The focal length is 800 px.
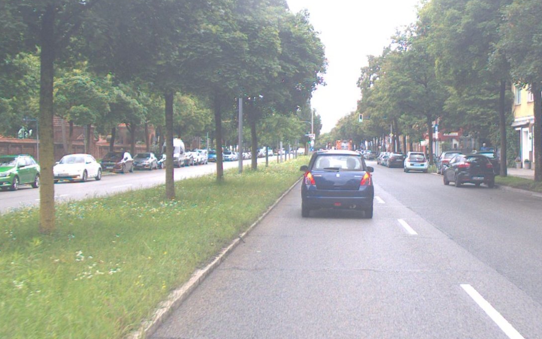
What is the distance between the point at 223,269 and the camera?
33.7 feet

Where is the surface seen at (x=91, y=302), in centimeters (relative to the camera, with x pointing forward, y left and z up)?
(658, 141, -100)

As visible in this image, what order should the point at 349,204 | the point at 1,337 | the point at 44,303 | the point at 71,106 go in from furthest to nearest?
the point at 71,106 > the point at 349,204 > the point at 44,303 > the point at 1,337

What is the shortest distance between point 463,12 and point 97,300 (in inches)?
1134

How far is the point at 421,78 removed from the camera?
66.9 metres

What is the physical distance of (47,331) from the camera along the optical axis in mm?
5856

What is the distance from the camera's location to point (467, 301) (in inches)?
323

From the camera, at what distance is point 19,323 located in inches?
214

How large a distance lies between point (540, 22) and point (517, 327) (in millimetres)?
20412

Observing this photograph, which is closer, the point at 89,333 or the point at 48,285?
the point at 89,333

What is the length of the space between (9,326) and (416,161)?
5484 centimetres

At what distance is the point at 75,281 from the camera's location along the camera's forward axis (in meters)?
7.85

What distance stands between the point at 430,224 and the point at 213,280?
7.89 metres

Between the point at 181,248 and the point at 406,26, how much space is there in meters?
60.6

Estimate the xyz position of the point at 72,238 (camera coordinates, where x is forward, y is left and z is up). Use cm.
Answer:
(1155, 274, -91)

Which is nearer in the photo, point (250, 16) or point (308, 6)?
point (250, 16)

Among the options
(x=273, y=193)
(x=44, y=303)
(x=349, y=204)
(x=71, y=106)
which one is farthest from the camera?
(x=71, y=106)

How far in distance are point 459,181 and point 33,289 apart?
97.8ft

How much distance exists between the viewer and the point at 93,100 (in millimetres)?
55820

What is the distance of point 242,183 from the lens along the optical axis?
94.7 feet

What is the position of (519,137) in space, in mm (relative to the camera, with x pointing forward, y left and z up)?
(58376, -18488, 2254)

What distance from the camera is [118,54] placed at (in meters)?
14.4

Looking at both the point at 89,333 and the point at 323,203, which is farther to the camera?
the point at 323,203
